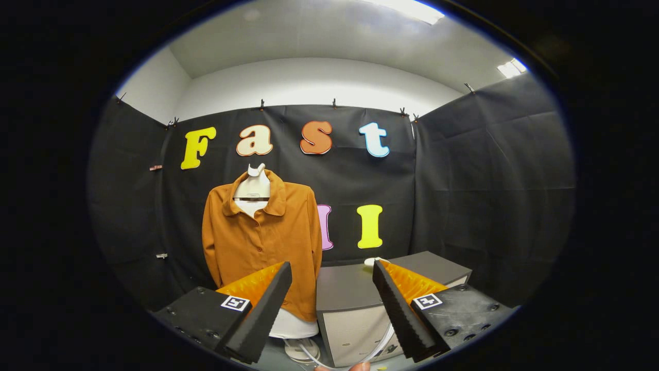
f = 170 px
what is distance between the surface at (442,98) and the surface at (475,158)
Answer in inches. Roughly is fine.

49 inches

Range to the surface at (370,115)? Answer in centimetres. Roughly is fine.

I'd estimate 110 centimetres.

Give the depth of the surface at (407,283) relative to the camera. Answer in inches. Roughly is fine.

Approximately 4 inches.

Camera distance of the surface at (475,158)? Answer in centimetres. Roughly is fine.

70 centimetres or so.

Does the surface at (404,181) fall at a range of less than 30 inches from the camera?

Nope

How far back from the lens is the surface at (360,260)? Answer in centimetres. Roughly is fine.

Roughly 103 centimetres from the viewpoint.

